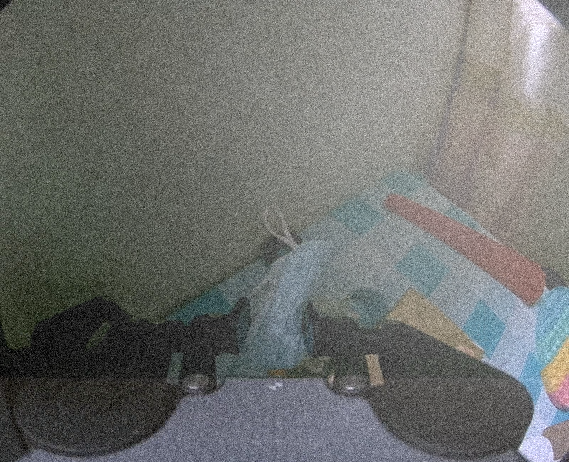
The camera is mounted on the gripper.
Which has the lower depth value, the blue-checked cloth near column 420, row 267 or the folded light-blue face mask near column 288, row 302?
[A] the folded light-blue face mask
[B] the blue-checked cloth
A
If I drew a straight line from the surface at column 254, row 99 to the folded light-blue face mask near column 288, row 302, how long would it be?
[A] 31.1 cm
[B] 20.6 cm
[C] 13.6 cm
C
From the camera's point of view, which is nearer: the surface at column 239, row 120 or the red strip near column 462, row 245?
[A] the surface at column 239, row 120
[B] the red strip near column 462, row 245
A
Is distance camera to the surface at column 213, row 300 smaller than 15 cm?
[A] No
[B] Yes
A
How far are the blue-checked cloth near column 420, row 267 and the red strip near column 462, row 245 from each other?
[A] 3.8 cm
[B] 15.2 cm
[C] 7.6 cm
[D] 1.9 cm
C
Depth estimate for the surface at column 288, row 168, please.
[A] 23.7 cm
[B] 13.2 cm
A
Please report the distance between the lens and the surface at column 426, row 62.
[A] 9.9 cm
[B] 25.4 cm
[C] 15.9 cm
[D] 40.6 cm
B
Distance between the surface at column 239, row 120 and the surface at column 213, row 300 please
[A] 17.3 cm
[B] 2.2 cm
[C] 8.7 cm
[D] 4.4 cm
A
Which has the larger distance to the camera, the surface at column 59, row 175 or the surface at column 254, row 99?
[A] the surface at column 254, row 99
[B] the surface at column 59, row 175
A
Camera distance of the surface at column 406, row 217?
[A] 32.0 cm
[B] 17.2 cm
A
